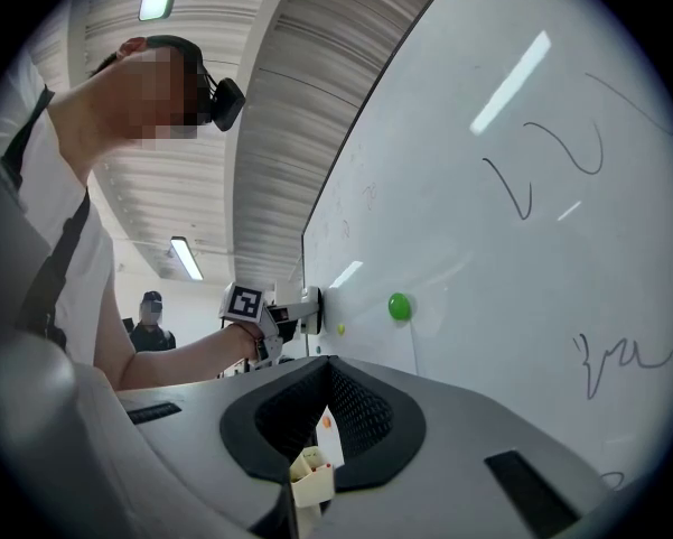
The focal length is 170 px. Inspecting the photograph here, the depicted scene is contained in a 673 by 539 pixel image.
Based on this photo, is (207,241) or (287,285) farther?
(287,285)

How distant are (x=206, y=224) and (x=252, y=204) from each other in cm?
74.5

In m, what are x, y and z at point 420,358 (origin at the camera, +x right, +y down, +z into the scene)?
(0.083, 0.087, 0.147)

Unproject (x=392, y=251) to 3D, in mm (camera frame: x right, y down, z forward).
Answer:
(70, -22, 205)

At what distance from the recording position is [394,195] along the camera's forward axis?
0.207 meters

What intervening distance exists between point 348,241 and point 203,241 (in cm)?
274.1

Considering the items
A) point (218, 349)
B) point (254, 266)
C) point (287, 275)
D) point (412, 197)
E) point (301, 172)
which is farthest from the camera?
point (287, 275)

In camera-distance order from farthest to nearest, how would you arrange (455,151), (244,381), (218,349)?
(218,349) > (455,151) > (244,381)

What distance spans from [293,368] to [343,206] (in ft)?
1.077

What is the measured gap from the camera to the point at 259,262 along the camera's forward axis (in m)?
2.971

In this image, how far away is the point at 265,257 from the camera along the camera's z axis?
285.8 centimetres

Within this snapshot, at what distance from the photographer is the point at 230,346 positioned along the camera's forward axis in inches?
9.77

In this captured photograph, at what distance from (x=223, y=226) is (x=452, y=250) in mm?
2532

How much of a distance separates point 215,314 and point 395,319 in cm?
379.9

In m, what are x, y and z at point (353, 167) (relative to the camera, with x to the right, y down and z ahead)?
(0.036, -0.212, 0.321)

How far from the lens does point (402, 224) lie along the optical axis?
19.3 centimetres

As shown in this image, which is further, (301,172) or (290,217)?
(290,217)

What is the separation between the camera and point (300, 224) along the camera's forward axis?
2309 mm

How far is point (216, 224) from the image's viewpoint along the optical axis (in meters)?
1.928

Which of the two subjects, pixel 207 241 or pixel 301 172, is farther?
pixel 207 241

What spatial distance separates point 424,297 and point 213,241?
2.830 m

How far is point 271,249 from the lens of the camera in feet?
8.840

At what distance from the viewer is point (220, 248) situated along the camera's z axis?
2.333 meters
